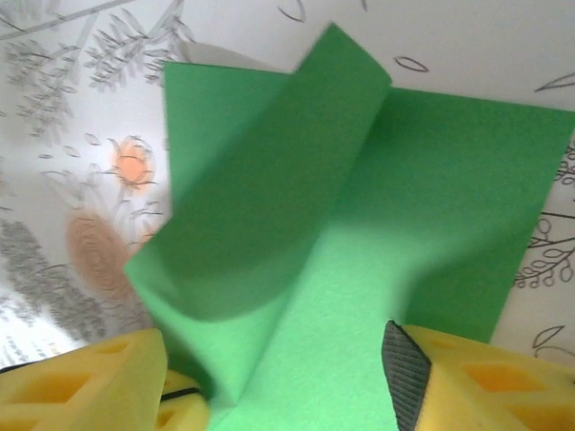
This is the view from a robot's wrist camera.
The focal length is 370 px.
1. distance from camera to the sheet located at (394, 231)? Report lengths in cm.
9.4
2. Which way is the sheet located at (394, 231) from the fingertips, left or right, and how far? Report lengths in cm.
3.0 to the right
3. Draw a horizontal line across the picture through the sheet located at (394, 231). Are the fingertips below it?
yes
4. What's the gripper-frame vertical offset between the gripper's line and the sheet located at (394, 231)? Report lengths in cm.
2.5 up
